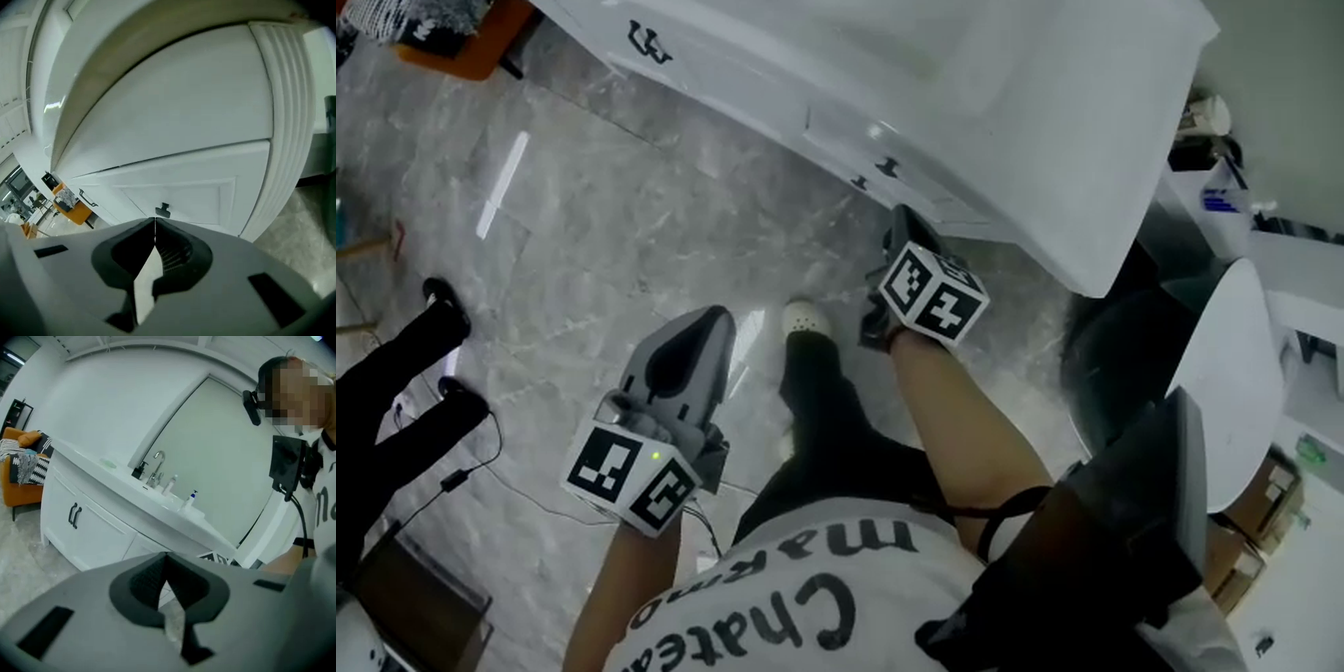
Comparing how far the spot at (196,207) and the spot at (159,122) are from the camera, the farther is the spot at (196,207).
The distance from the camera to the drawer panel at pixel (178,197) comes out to 14.1 cm.
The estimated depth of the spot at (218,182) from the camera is 10.2 cm.
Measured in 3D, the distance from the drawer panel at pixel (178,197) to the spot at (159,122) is 10.4 cm.
